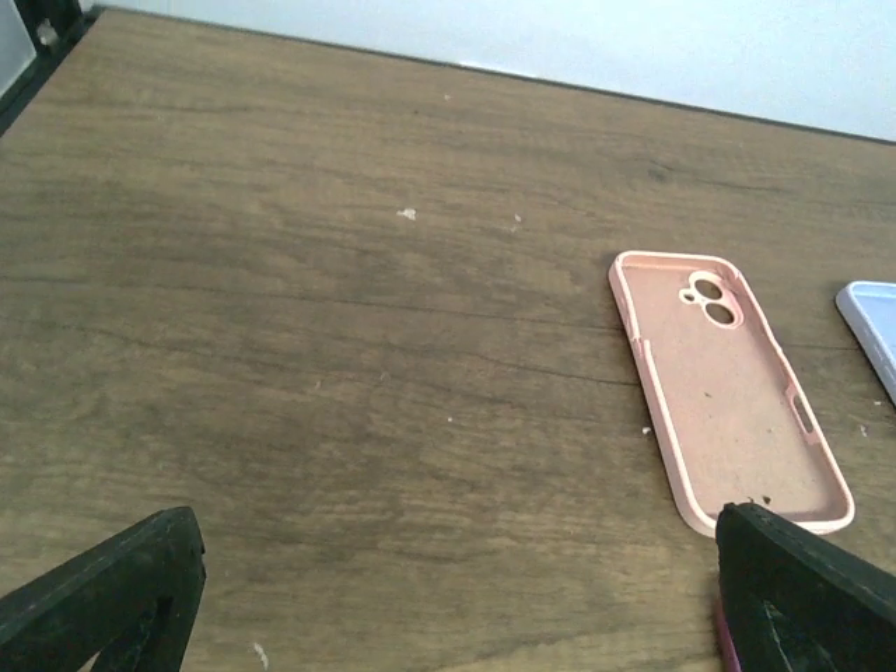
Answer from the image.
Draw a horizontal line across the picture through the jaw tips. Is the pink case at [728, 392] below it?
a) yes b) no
b
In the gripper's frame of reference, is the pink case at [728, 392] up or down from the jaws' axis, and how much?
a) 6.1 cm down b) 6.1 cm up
a
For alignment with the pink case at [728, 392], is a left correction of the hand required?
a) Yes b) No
b
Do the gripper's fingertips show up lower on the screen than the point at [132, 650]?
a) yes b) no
b
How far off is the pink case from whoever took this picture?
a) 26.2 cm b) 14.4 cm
a
